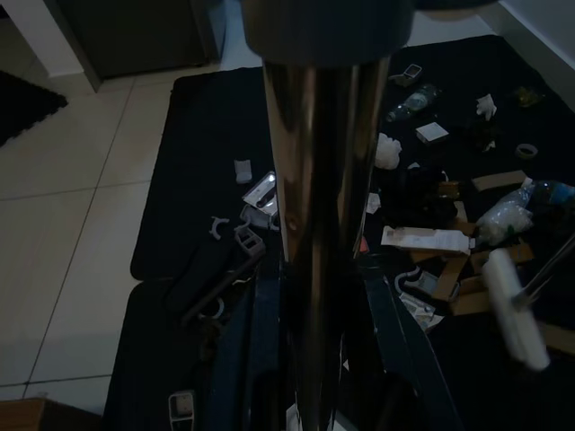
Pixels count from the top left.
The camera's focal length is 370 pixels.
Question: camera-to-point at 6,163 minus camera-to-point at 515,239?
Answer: 36.8 cm

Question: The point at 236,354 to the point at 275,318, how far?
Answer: 1.0 cm

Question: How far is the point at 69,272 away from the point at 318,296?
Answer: 95.5 cm

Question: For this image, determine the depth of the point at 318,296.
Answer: 8.3 cm

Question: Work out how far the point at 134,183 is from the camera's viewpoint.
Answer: 102.5 cm

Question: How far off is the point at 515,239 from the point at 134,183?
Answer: 97.0 cm

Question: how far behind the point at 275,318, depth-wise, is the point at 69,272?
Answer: 78.8 cm

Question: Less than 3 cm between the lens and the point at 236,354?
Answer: no

